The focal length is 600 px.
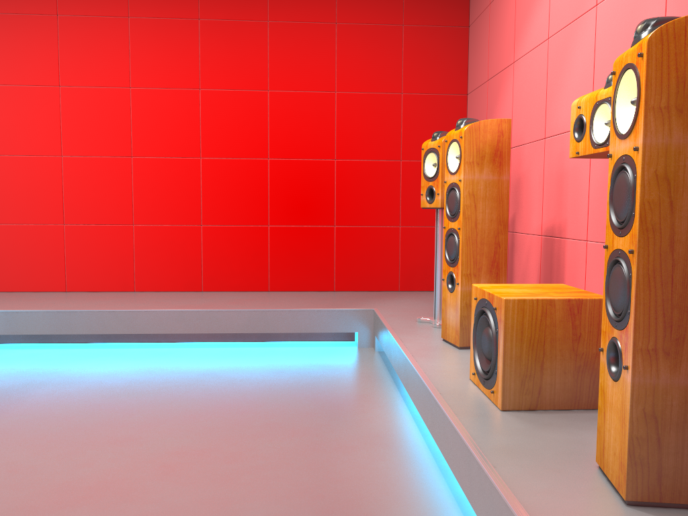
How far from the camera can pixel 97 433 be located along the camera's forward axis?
92.0 inches

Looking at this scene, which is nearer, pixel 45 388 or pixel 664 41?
pixel 664 41

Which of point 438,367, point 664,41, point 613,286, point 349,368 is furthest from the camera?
point 349,368

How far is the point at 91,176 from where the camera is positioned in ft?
14.3

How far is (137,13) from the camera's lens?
430 cm

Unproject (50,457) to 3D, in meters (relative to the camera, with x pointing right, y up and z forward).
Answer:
(-1.04, -0.71, 2.11)

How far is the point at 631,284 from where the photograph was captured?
1.26 meters

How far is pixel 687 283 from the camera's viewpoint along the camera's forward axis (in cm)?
123

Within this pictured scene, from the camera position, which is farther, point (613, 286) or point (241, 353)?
point (241, 353)

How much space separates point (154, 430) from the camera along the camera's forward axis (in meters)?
2.37

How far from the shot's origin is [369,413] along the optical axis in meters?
2.58

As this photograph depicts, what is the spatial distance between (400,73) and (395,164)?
67cm

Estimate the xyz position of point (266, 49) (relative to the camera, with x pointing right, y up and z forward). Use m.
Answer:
(-0.57, 1.54, 4.38)

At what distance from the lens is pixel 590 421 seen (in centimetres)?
180

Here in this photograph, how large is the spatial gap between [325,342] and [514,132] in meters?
1.78

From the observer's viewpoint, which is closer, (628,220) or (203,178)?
(628,220)

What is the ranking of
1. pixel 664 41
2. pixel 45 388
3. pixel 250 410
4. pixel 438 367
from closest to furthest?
pixel 664 41 → pixel 438 367 → pixel 250 410 → pixel 45 388

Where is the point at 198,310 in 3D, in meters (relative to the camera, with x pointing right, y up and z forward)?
(-0.91, -0.33, 3.71)

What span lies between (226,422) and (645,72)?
6.48 ft

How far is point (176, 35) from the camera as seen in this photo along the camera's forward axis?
4334mm

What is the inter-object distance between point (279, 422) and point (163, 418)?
0.49 meters

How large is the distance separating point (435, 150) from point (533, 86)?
2.10 feet

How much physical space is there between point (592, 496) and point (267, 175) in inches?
139
